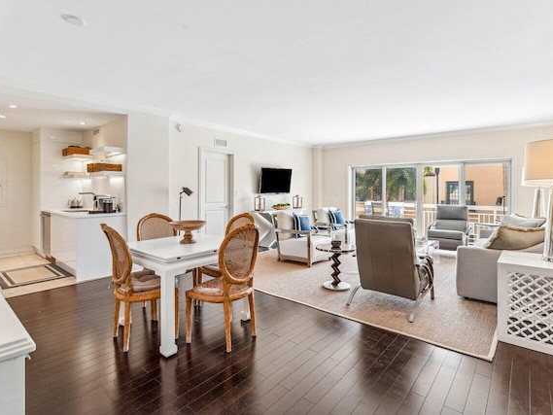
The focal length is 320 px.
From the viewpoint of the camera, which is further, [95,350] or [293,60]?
[293,60]

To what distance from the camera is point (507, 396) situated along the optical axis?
1.94 metres

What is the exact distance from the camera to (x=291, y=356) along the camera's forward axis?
248cm

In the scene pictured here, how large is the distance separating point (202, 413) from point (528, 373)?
223 cm

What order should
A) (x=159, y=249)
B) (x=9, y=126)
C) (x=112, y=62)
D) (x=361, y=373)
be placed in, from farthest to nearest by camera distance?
(x=9, y=126), (x=112, y=62), (x=159, y=249), (x=361, y=373)

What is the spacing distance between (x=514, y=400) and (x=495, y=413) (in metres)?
0.21

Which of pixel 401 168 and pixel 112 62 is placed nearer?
pixel 112 62

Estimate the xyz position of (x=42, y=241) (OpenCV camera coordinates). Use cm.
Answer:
(-430, 63, 594)

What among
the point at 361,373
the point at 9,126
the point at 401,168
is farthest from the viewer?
the point at 401,168

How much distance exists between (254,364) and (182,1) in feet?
8.91

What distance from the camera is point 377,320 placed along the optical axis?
307 centimetres

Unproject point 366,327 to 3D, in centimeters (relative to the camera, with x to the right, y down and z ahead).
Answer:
(85, 112, 294)

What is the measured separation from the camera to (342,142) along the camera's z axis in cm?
831

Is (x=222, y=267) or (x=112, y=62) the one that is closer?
(x=222, y=267)

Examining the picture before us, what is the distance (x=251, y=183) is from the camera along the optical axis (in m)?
7.25

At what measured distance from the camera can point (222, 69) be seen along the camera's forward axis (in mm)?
3524

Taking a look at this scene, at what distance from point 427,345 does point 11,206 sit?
7373 mm

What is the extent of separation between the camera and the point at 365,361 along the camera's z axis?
2377 mm

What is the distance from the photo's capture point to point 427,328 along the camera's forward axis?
2865 mm

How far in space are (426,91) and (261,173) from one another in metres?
4.00

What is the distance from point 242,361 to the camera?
2413 millimetres

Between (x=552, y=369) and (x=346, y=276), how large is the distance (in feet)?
8.40

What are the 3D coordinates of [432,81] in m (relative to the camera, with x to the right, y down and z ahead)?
(1.89, -1.53, 3.78)
